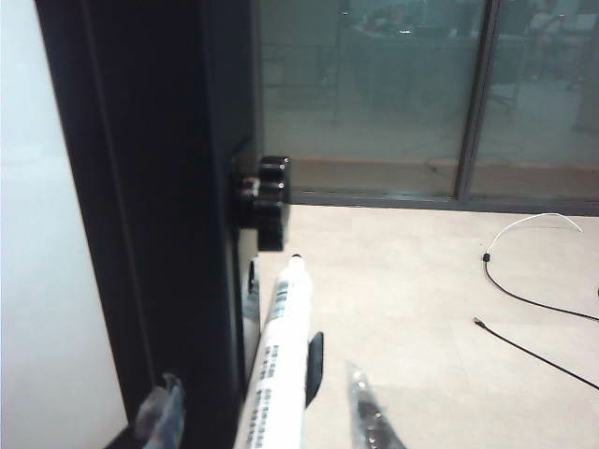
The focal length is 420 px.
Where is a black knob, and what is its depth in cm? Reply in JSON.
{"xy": [267, 191], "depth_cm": 8.9}
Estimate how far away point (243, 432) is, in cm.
9.4
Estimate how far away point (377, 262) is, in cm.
175.3
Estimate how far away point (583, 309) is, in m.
1.510
